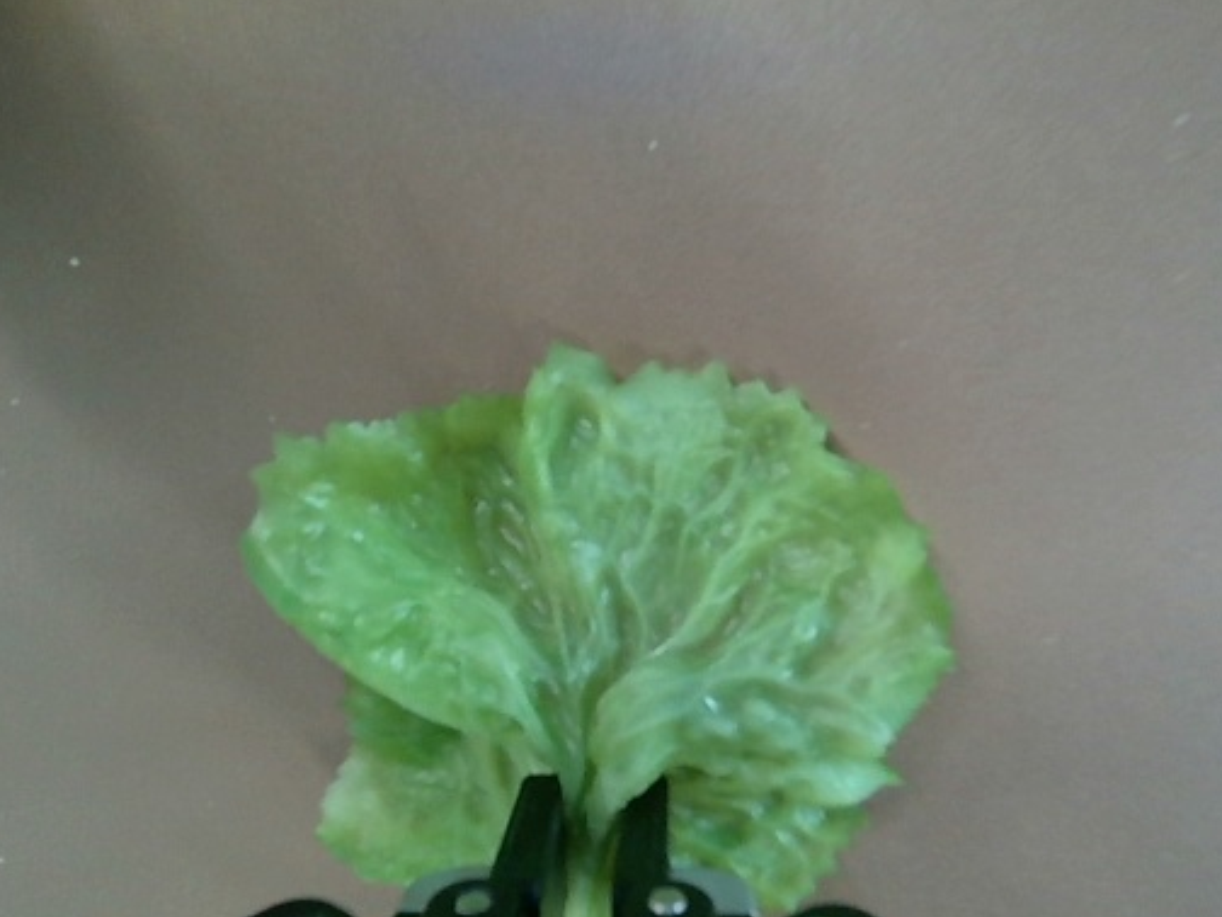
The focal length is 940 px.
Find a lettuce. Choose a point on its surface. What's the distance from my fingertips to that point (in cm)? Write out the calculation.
Where the fingertips would meet: pixel (598, 836), depth ≈ 16.4 cm
Lettuce: pixel (597, 581), depth ≈ 14.9 cm
Ahead = object depth - fingertip depth = 14.9 - 16.4 = -1.5 cm
Right of the fingertips ≈ 0.1 cm
Down from the fingertips ≈ -4.6 cm
Straight-line distance = sqrt(ahead^2 + right^2 + down^2) = sqrt((-1.5)^2 + 0.1^2 + (-4.6)^2) = 4.8 cm
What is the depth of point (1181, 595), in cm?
14.1
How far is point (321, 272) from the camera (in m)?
0.166
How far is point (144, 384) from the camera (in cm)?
18.0
